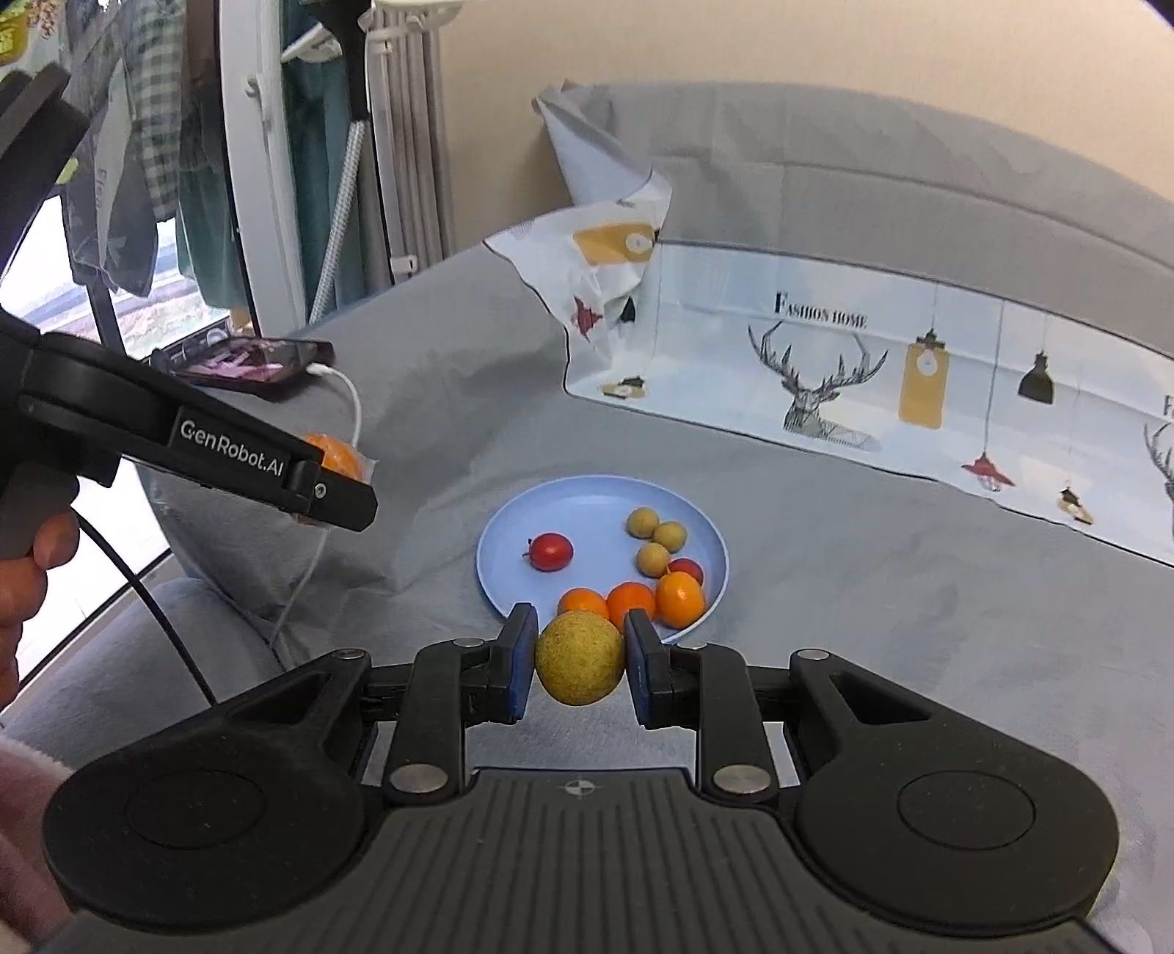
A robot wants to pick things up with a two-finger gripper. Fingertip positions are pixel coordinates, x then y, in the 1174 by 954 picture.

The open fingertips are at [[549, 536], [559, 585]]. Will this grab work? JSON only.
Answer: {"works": true}

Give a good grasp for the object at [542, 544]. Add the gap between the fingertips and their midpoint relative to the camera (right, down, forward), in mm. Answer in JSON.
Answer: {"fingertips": [[516, 564], [584, 551]], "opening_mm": 56, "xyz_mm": [-26, 52, 434]}

